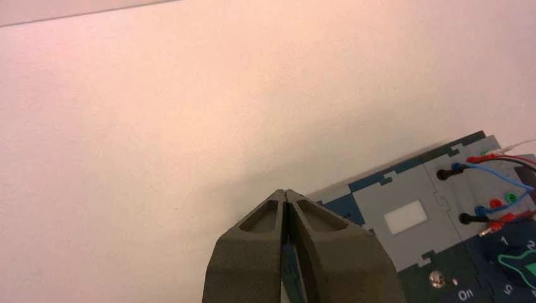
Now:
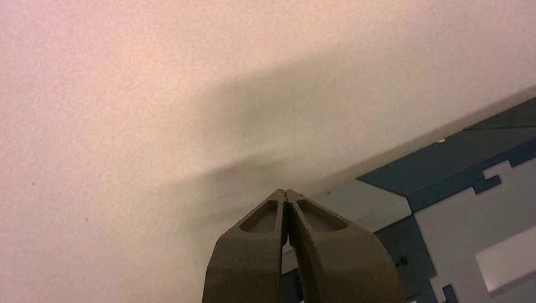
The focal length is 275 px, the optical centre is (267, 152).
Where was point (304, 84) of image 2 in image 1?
[302, 140]
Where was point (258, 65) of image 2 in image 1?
[277, 129]
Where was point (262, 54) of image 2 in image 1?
[279, 124]
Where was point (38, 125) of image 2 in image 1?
[153, 157]
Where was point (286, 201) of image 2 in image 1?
on the gripper
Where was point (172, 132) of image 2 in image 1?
[227, 164]
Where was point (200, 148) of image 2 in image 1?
[242, 173]
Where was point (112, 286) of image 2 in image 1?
[182, 256]
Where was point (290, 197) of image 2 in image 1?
on the gripper
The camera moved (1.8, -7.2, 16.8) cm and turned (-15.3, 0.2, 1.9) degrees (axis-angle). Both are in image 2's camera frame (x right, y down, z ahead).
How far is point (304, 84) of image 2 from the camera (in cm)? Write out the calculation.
In image 1: (302, 140)
Lens distortion: small
Corrected for the turn = (302, 140) rotated by (15.3, -0.2, -1.9) degrees = (301, 63)
Parallax in y = 63 - 84 = -21 px
Pixels from centre = 63 - 152 = -89 px
Depth = (focal length * move down - pixels from centre * move ahead) / parallax = (275 * (-7.2) - (-89) * 16.8) / (-21) = (-1980 - (-1495.2)) / (-21) = -484.8 / (-21) = 23.1 cm
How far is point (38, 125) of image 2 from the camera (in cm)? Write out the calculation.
In image 1: (153, 157)
Lens distortion: small
Corrected for the turn = (153, 157) rotated by (15.3, -0.2, -1.9) degrees = (147, 86)
Parallax in x = 147 - 38 = 109 px
Pixels from centre = 147 - 267 = -120 px
Depth = (focal length * move right - pixels from centre * move ahead) / parallax = (275 * 1.8 - (-120) * 16.8) / 109 = (495 - (-2016)) / 109 = 2511 / 109 = 23.0 cm
